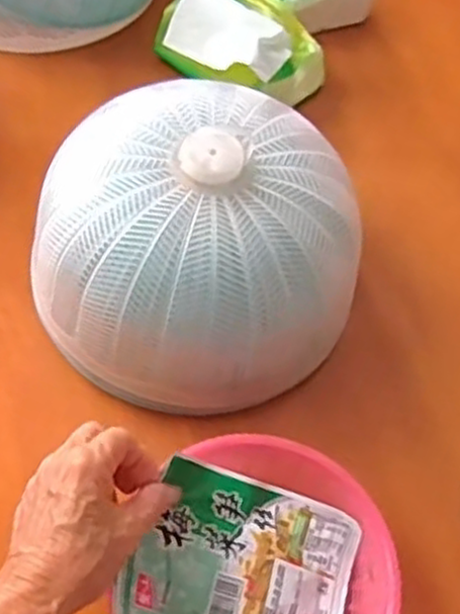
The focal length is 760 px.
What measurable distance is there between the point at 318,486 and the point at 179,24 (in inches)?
16.62

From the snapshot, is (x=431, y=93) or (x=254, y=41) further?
(x=431, y=93)

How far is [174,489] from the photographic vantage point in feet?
1.502

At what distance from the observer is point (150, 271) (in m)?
0.473

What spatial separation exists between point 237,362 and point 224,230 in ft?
0.291

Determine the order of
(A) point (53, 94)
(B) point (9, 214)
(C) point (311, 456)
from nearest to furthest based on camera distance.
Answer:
(C) point (311, 456) < (B) point (9, 214) < (A) point (53, 94)

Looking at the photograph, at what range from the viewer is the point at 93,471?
0.400m

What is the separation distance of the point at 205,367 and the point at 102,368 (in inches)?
2.97

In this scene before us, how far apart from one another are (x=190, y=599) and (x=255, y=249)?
218 mm

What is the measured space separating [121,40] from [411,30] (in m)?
0.294

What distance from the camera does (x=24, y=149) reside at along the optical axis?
664 millimetres

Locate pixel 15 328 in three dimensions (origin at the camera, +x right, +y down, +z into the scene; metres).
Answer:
(-0.164, 0.016, 0.578)

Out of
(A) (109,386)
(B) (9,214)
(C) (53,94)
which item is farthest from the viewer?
(C) (53,94)

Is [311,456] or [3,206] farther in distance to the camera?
[3,206]

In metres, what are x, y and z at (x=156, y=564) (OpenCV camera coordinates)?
(-0.045, 0.158, 0.463)

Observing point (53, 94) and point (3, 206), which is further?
point (53, 94)

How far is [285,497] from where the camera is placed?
19.73 inches

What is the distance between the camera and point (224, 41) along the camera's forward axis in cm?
65.4

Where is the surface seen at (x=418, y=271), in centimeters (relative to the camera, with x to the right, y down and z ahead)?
(15.4, -2.9, 63.0)

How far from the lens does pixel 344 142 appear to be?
685 millimetres

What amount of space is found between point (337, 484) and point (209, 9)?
0.419m

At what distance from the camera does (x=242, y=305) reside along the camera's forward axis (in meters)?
0.478

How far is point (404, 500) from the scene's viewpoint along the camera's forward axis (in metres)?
0.526
